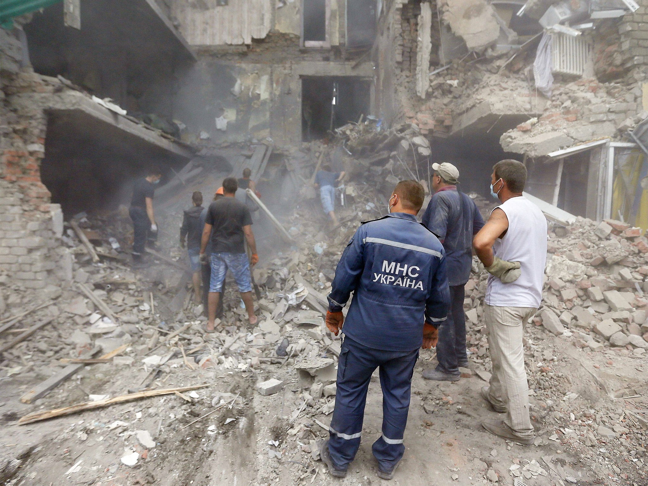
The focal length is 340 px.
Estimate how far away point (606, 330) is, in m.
3.65
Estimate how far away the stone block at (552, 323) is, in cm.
378.9
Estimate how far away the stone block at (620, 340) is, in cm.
352.0
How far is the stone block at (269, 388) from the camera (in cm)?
339.1
